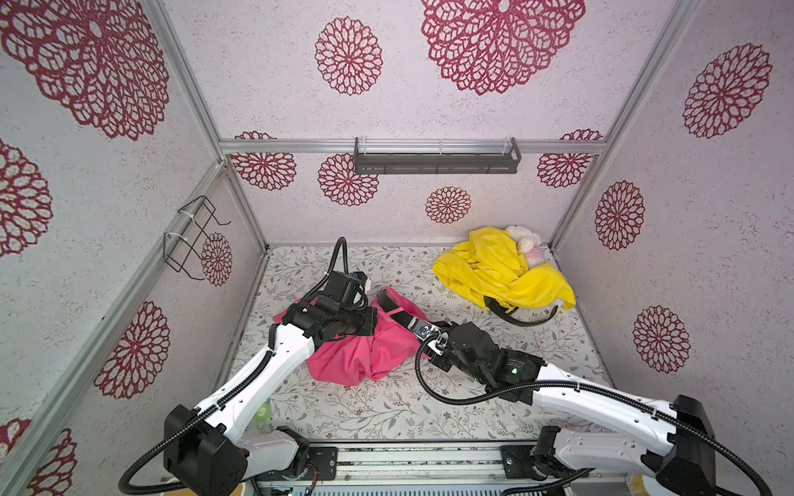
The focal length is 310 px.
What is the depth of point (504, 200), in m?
1.129
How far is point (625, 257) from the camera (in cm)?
90.8
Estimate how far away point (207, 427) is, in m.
0.410
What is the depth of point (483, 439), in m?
0.794
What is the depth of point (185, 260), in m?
0.754
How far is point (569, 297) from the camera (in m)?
0.961
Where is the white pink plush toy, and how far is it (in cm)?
(528, 242), 102.5 cm
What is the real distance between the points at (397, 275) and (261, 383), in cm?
73.9
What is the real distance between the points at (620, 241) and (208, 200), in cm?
120.7
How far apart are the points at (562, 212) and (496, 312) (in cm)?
48.7
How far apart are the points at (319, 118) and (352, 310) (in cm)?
59.2
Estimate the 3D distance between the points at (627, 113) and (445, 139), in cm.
50.3
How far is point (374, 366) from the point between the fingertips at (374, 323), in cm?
12.6
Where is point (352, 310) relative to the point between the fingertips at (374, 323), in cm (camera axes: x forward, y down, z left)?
-12.5, -4.9, 3.8
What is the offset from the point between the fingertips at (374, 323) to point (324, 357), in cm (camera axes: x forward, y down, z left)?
5.8, 10.2, 14.1
